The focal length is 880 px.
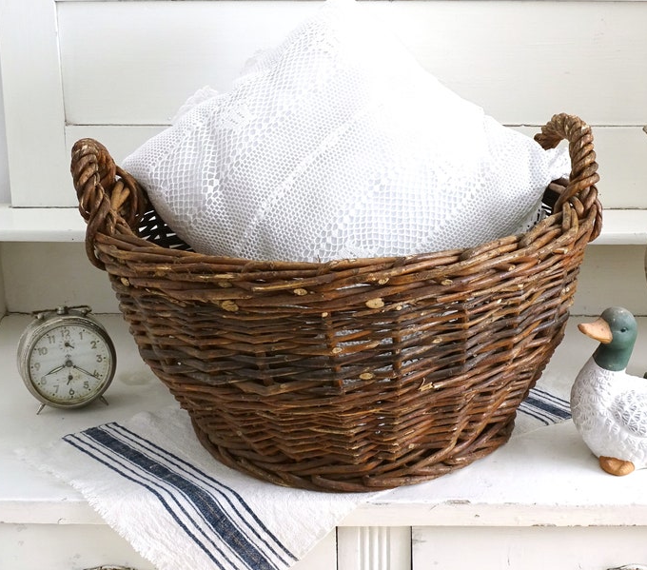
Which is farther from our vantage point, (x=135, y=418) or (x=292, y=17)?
(x=292, y=17)

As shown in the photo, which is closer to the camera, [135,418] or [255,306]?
[255,306]

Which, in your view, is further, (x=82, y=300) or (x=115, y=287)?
(x=82, y=300)

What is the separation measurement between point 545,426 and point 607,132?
1.63 ft

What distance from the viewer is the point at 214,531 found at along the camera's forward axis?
31.2 inches

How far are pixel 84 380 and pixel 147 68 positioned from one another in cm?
47

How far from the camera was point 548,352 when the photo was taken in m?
0.84

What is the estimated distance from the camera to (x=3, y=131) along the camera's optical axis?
130cm

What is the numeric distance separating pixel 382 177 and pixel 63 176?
2.00 ft

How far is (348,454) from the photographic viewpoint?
775 millimetres

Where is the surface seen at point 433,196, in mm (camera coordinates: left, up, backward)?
(-103, 83, -819)

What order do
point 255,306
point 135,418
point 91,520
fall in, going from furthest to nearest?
point 135,418 → point 91,520 → point 255,306

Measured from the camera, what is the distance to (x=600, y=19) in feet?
3.91

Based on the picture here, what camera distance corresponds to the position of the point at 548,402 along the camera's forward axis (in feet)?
3.22

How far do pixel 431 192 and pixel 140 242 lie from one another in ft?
0.89

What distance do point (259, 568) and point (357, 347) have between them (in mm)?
237

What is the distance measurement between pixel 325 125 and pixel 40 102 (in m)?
0.56

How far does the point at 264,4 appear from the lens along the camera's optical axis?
3.92 ft

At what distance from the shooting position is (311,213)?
0.82 metres

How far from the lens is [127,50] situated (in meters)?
1.21

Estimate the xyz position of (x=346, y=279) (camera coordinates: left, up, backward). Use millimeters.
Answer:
(-18, 4, -658)

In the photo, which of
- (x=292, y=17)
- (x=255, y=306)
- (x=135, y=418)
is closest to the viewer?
(x=255, y=306)

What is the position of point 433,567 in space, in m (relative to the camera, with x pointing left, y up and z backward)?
(-0.10, -0.27, -0.83)
